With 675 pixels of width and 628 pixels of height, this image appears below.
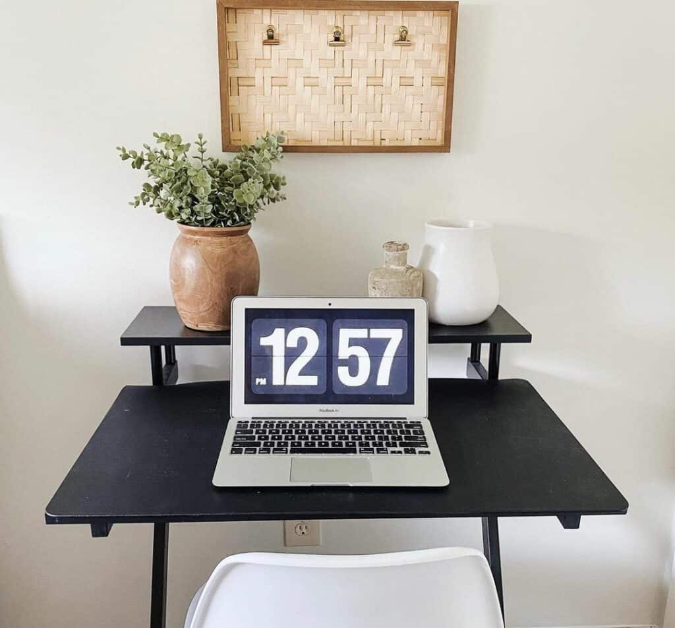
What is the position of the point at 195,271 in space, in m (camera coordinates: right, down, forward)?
(-0.24, -0.07, 1.10)

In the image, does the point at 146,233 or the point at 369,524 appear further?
the point at 369,524

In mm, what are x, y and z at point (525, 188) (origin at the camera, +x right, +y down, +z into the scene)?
(377, -252, 1283)

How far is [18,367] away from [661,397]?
1.40m

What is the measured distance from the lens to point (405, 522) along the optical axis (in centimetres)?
149

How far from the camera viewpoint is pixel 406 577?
0.74 metres

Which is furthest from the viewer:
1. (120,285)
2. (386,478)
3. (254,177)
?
(120,285)

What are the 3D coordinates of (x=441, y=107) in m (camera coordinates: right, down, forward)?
(0.20, -0.39, 1.22)

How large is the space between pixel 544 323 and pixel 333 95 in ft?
2.12

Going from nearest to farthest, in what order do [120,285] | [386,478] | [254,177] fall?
[386,478], [254,177], [120,285]

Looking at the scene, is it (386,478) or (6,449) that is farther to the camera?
(6,449)

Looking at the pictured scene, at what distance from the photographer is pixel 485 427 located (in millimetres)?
1089

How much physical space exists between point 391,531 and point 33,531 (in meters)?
0.81

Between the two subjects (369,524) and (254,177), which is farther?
(369,524)

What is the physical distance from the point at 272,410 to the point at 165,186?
42 cm

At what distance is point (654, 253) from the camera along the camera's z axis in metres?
1.34

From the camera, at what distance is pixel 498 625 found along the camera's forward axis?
0.79 meters

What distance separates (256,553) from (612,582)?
3.98ft

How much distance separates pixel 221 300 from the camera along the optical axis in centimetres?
111

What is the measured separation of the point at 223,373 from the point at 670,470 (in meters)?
1.05

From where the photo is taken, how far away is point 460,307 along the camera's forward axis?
45.1 inches

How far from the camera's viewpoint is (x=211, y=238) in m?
1.09

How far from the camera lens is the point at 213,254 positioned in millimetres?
1097
